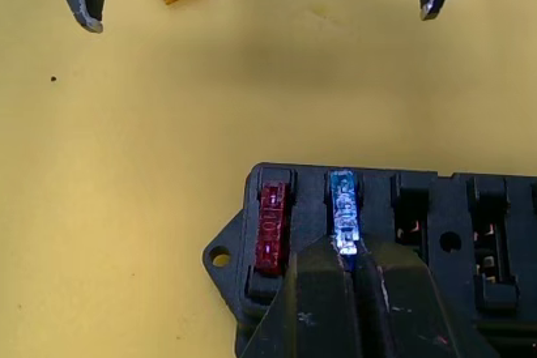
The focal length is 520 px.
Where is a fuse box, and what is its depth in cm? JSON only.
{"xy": [459, 267], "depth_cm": 11.3}
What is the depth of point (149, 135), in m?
0.143
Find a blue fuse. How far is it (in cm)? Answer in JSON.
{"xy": [341, 214], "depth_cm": 10.9}
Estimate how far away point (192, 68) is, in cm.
15.4
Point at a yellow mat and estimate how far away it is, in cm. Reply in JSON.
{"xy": [41, 286], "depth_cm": 12.4}
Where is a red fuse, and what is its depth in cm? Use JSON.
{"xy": [272, 227], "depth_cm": 11.0}
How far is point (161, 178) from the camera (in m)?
0.138
